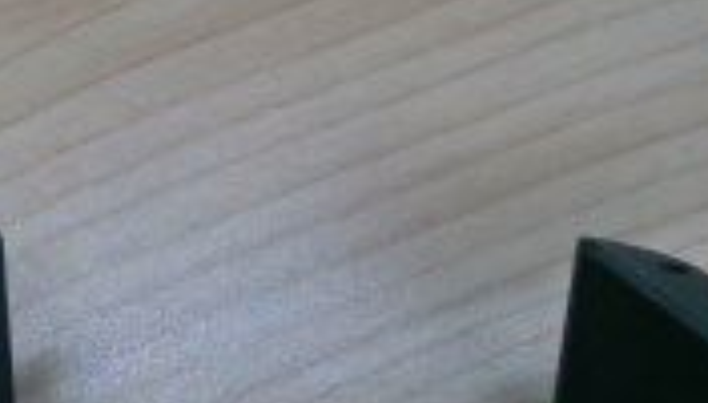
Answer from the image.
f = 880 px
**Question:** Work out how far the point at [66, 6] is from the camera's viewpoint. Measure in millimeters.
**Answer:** 135mm

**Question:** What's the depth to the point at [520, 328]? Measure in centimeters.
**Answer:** 11.8cm

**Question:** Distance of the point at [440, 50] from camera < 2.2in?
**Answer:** no

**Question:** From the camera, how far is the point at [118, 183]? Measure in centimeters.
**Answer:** 12.0cm

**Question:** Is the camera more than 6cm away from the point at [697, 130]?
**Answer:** yes

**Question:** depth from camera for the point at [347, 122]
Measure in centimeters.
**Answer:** 13.1cm

